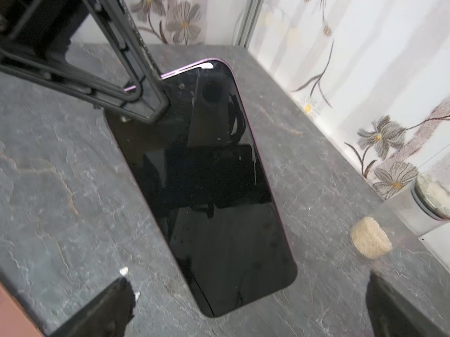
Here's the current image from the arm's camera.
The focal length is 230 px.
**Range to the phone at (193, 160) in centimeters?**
13.4

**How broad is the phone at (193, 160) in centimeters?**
7.0

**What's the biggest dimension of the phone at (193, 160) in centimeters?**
14.3

